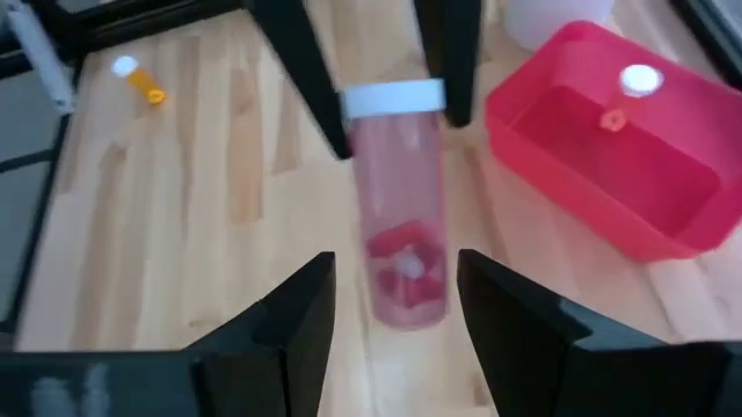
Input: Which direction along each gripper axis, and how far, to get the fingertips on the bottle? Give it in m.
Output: 0.196 meters right, then 0.047 meters up, then 0.210 meters forward
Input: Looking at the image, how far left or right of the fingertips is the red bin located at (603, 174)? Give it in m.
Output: 0.194 meters right
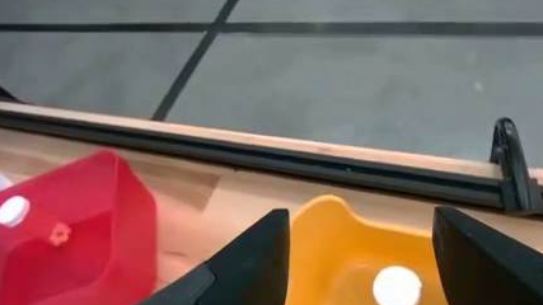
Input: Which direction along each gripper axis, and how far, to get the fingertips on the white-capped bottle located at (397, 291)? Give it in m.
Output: 0.027 meters right, then 0.097 meters down, then 0.098 meters forward
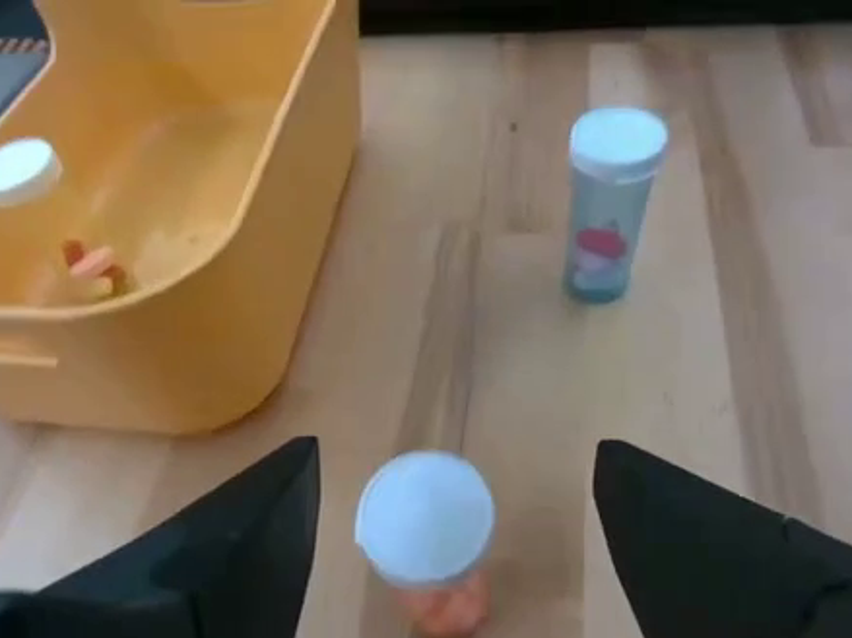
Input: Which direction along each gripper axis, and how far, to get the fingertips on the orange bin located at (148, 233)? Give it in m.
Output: 0.119 meters left, then 0.013 meters up, then 0.170 meters forward
